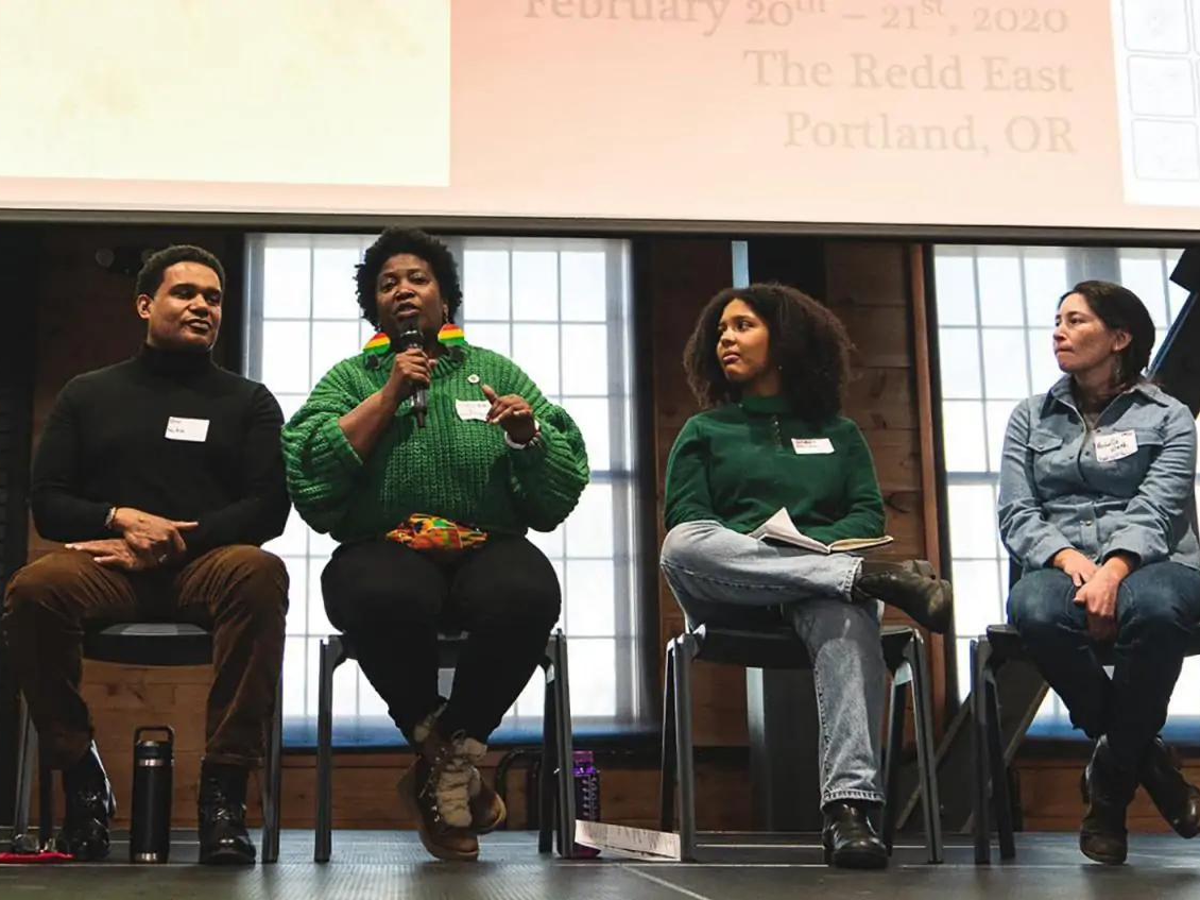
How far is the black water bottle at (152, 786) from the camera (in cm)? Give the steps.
Edge pixels: (154, 725), (149, 864)
Physical span ≈ 18.8 cm
Span in the image = √((154 − 149)² + (864 − 725)²) = 139 px
Focal length ≈ 1760 px
Depth = focal length × physical span / span in the image = 1760 × 18.8 / 139 = 238.0 cm
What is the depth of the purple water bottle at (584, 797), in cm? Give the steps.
Edge pixels: (588, 749), (584, 858)
Physical span ≈ 19.4 cm
Span in the image = √((588 − 584)² + (858 − 749)²) = 109 px
Depth = focal length × physical span / span in the image = 1760 × 19.4 / 109 = 313.2 cm
